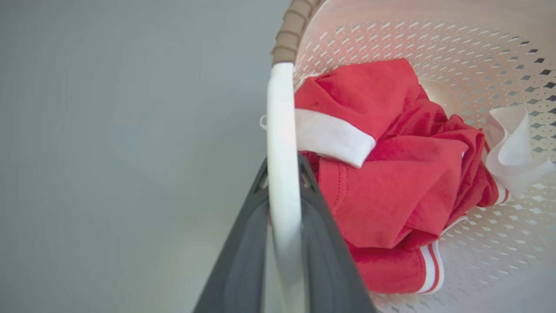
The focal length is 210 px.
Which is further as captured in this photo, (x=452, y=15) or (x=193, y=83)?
(x=193, y=83)

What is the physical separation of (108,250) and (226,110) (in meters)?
0.189

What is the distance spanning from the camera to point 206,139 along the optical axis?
0.224 metres

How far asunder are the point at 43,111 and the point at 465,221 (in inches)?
17.06

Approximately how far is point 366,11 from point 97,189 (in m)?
0.279

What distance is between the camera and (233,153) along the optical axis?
229 mm

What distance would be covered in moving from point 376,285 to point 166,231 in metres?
0.200

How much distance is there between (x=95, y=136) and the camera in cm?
20.6

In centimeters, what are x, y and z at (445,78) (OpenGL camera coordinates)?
(17.7, 7.6, -22.1)

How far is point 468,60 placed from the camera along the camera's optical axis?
192 mm

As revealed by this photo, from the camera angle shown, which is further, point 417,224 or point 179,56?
point 179,56

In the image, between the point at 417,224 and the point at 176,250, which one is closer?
the point at 417,224

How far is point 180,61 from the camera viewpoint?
0.718 feet

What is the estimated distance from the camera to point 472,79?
21.0cm

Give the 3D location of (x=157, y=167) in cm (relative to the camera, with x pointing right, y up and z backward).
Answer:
(-12.4, -1.8, -21.6)

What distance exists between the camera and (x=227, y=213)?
0.228 meters

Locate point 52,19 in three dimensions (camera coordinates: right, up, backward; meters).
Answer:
(-0.228, 0.132, -0.197)

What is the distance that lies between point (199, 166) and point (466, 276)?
26.5 cm

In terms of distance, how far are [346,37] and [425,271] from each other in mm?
177

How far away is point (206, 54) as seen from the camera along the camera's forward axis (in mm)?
223

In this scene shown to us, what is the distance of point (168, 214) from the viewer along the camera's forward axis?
8.60 inches
